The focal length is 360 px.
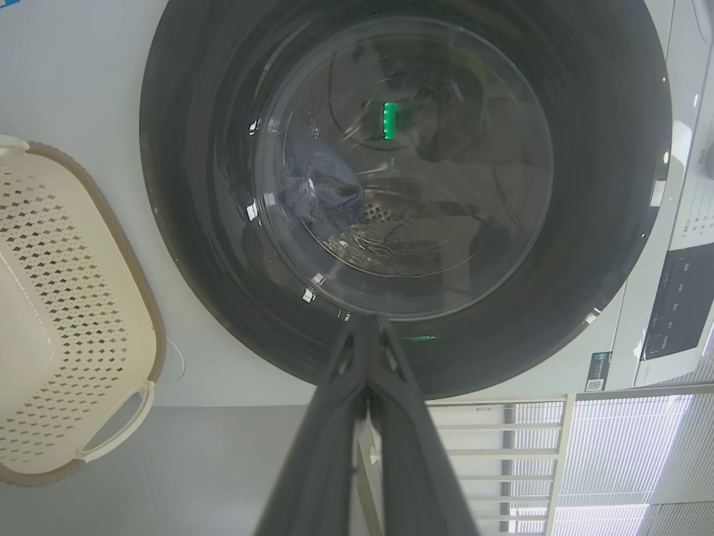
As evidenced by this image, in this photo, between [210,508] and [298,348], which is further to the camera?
[210,508]

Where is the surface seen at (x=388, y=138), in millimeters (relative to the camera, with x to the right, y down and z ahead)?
(33, -129, 368)

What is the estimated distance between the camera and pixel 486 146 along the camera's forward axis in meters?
0.352

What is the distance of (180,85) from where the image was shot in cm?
32.7

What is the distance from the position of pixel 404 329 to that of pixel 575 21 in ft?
1.045

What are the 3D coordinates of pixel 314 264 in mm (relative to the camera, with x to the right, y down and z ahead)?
(-47, -3, 424)

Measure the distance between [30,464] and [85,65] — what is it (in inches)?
15.02

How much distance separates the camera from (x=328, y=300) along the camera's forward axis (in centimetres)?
42.2

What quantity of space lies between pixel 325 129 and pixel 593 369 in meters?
0.426

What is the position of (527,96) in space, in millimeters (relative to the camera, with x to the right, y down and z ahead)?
(153, -154, 320)

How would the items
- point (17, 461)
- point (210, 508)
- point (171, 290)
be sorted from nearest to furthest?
point (17, 461) → point (171, 290) → point (210, 508)

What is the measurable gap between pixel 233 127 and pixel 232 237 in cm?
10.5

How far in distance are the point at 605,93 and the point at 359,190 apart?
23.5 centimetres

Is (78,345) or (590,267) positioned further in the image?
(78,345)

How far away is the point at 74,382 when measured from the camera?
17.60 inches

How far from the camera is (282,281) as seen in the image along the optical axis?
410 mm

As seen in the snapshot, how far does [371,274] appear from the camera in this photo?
42.6 centimetres

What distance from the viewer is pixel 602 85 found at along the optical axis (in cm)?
28.5

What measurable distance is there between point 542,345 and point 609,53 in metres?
0.271

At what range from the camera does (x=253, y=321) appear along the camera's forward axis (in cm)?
40.8

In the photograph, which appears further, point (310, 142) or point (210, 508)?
point (210, 508)

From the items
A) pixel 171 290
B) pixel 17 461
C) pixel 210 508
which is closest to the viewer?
pixel 17 461

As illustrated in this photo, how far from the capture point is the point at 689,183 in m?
0.330
